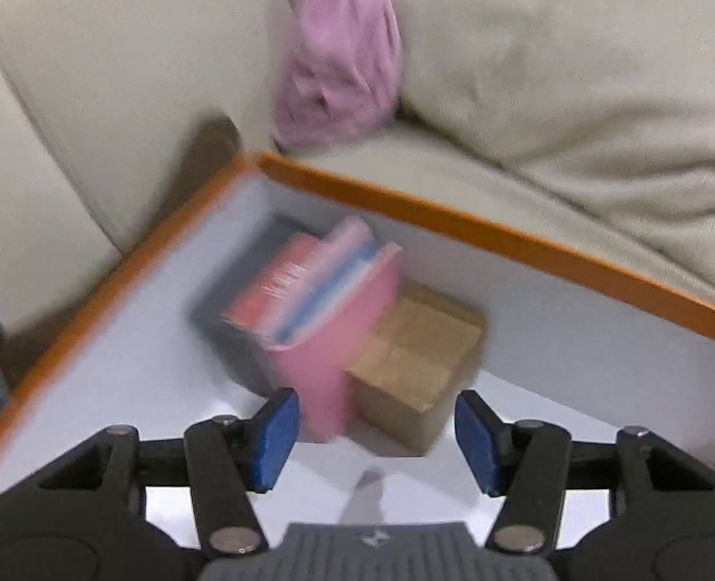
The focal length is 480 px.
Say the depth of the surface at (267, 446).
9.6 cm.
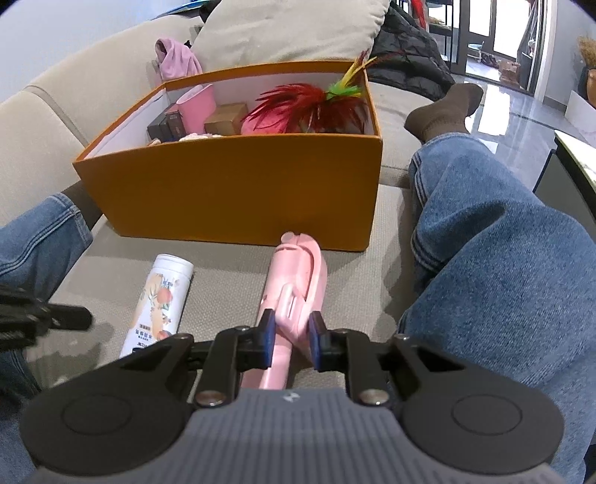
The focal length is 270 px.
Say the depth of the surface at (458, 136).
26.5 cm.
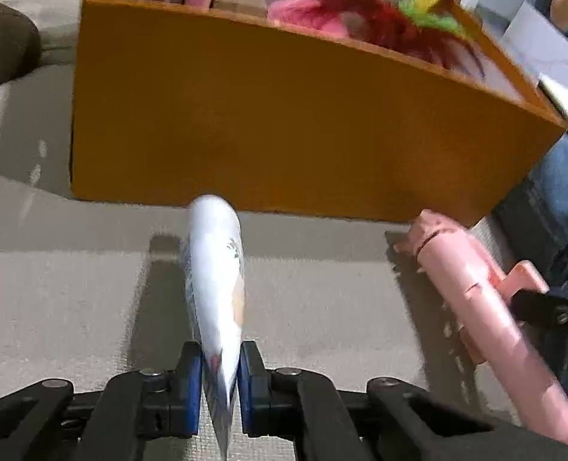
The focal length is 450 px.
Say the depth of the surface at (129, 191).
22.4 cm.
